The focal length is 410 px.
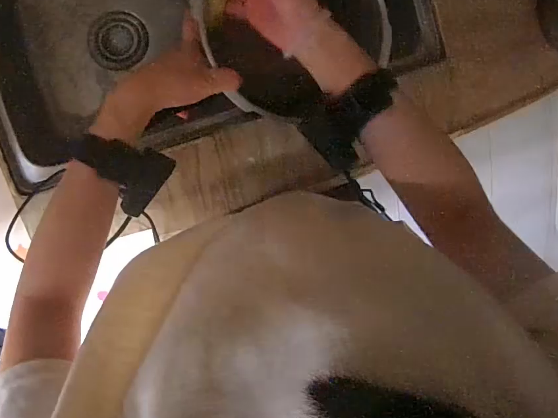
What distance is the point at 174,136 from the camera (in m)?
0.528

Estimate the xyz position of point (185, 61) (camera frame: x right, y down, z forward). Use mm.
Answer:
(-87, -143, 366)

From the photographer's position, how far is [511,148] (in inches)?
67.28

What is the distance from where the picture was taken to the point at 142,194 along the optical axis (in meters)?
0.387

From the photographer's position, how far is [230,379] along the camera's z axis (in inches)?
8.18

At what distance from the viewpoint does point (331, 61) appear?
35.6 cm

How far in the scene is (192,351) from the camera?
0.222 meters

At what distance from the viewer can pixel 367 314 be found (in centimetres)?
22.1

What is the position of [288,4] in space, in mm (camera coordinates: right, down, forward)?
(18, -188, 346)

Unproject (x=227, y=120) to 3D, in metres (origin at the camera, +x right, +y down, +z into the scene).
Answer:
(-0.069, -0.121, 0.542)

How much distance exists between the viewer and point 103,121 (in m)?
0.335

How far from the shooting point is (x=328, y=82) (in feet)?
1.189
